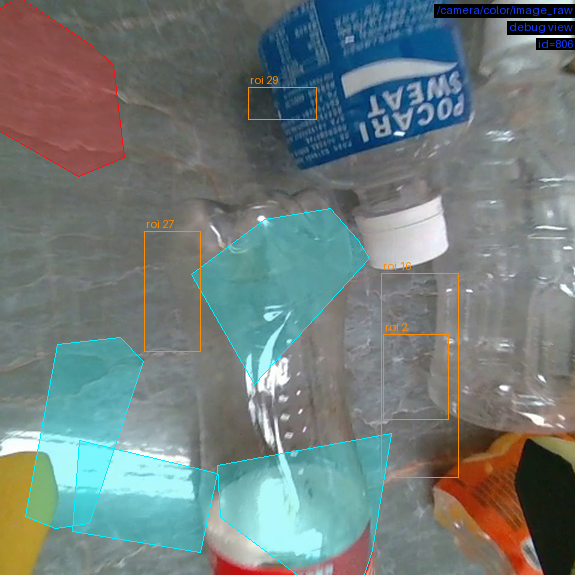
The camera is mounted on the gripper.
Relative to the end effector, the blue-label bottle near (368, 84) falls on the right.
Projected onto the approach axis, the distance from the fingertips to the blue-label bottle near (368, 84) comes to 0.077 m.
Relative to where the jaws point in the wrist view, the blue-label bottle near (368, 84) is 0.066 m up.
